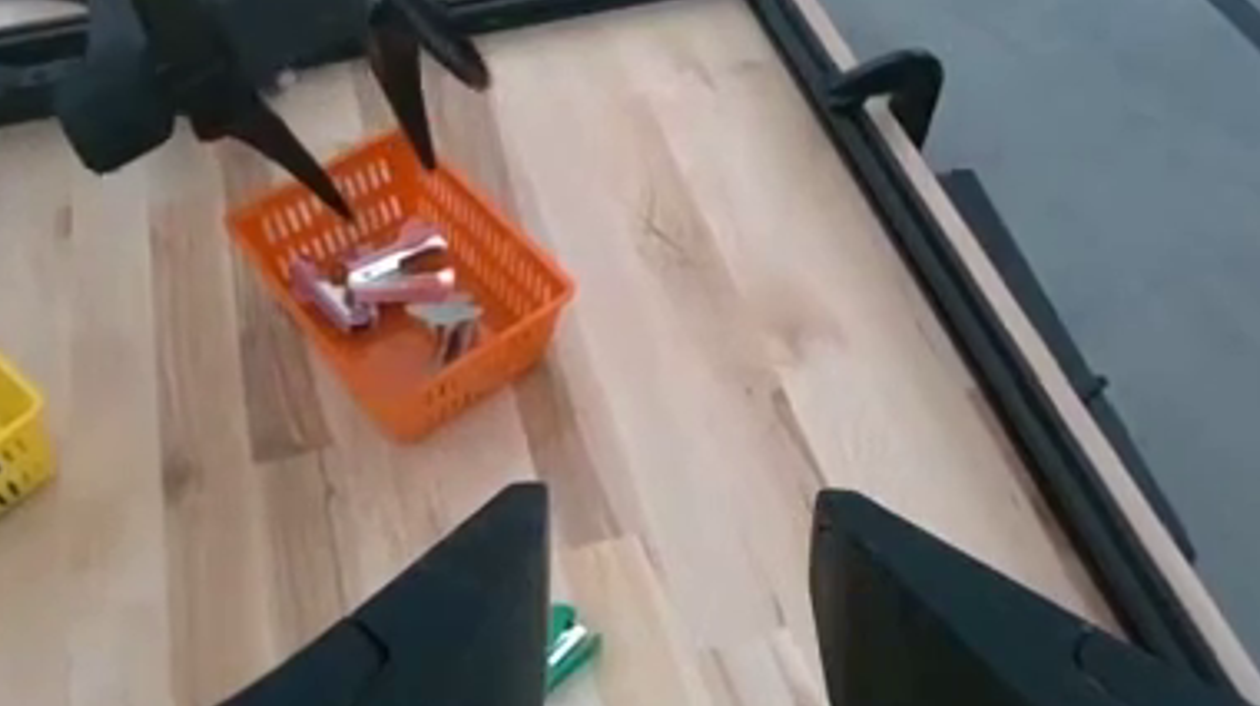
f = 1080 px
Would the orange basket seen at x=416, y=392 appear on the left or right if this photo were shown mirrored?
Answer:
Right
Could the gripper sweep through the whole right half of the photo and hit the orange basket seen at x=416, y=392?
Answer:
No
